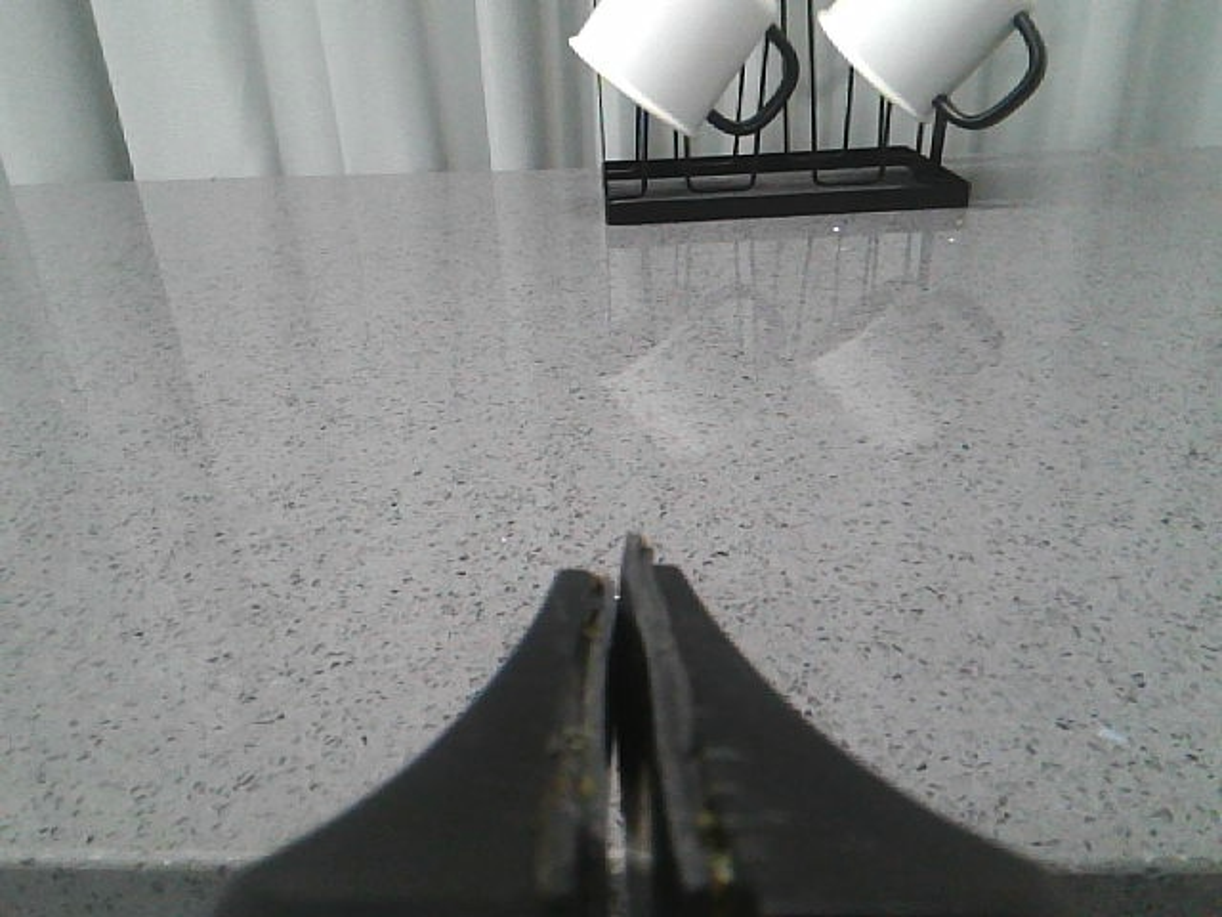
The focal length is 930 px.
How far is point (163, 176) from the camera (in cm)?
77.8
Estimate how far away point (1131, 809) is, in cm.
18.1
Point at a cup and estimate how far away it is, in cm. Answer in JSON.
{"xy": [913, 48], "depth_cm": 52.2}
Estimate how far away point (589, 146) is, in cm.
76.1
